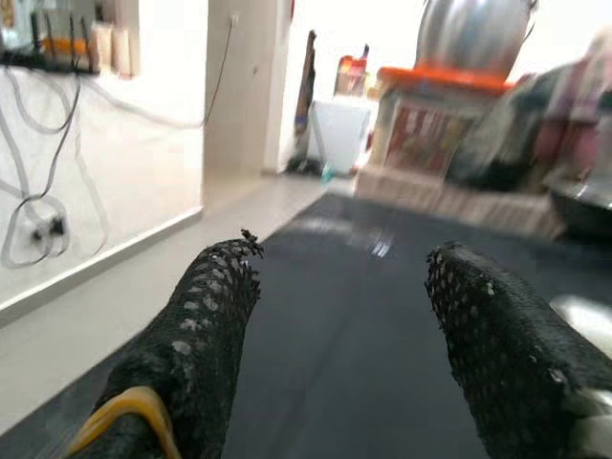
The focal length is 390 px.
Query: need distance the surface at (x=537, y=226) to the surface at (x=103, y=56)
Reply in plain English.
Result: Looks like 1.407 metres.
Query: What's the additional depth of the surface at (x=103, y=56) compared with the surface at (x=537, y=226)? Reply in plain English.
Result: Around 0.353 metres deeper.
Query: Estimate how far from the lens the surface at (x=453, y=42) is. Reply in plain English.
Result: 1.013 metres from the camera.
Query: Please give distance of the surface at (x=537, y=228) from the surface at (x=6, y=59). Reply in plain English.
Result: roughly 1.425 metres
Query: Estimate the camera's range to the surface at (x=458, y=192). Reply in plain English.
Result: Looks like 0.974 metres.
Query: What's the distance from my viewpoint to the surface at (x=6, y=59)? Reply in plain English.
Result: About 1.011 metres.
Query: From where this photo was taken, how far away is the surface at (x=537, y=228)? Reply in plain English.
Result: It's about 0.928 metres away.
